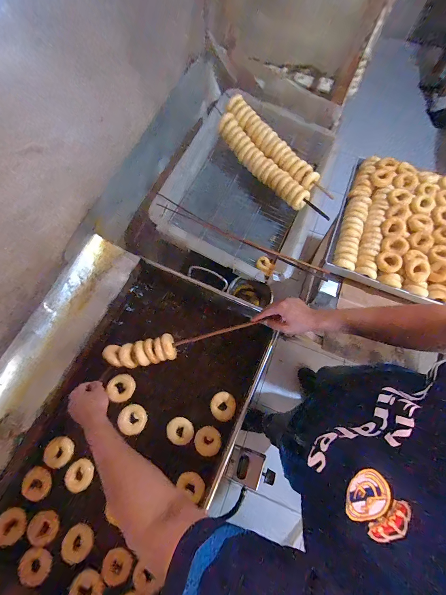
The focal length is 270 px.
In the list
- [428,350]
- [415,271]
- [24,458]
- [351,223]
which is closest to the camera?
[428,350]

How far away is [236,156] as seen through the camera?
1.003 meters

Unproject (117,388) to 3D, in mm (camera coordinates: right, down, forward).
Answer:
(-311, 269, 777)

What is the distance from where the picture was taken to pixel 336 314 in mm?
605

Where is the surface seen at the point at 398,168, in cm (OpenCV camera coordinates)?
(64.8, -47.5, 100.4)

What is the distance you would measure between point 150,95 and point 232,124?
30.3 cm

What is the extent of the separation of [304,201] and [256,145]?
30.1cm

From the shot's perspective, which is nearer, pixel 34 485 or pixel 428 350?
pixel 428 350

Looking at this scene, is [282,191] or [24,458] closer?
[24,458]

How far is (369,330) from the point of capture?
0.570 m

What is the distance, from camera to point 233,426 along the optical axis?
0.729 metres

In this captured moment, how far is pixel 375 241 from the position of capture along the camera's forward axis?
0.917 meters

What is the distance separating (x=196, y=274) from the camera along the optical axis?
2.676 feet

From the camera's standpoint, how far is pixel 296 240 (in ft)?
3.253

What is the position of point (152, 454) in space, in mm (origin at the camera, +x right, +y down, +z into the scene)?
(-186, 414, 690)

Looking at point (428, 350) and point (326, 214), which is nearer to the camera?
point (428, 350)

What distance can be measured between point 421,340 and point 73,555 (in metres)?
0.913

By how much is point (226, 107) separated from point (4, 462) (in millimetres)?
1326

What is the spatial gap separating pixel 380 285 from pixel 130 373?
0.833m

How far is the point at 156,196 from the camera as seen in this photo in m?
0.864

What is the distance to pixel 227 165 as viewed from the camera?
3.287 ft

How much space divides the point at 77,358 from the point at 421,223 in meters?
1.186

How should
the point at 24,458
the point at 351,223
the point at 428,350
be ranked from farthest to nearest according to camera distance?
the point at 351,223, the point at 24,458, the point at 428,350
